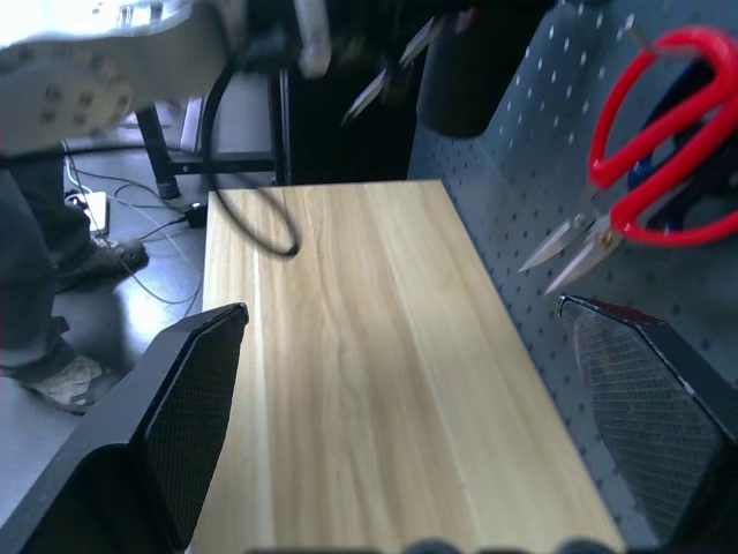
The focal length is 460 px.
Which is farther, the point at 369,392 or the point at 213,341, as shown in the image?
the point at 369,392

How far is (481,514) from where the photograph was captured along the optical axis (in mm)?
313

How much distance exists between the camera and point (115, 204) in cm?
143.8

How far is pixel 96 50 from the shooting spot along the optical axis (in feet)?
0.57

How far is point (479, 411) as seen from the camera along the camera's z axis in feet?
1.21

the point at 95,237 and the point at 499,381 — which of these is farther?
the point at 95,237

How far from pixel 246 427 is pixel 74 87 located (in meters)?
0.25

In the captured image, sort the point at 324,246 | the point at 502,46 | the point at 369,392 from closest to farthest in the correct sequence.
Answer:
the point at 502,46 → the point at 369,392 → the point at 324,246

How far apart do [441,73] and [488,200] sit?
176 mm

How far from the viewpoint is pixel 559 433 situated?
1.187 feet

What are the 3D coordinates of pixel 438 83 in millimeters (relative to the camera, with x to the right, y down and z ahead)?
(53, -140, 326)

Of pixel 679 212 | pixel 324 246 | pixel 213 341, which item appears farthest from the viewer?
pixel 324 246

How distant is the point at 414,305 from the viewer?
44.0 centimetres

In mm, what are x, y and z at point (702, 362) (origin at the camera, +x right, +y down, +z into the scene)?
(52, 13, 69)

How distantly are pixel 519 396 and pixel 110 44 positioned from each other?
1.188 ft

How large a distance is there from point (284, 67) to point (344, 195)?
1.162 feet

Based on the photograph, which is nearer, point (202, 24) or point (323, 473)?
point (202, 24)

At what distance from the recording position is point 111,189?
1.50m

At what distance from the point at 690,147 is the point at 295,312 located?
32.0cm

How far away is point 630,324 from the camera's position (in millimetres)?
79

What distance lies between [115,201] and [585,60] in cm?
148.9

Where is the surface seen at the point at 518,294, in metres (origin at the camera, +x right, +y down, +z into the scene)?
(0.143, 0.016, 0.423)

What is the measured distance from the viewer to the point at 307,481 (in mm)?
317
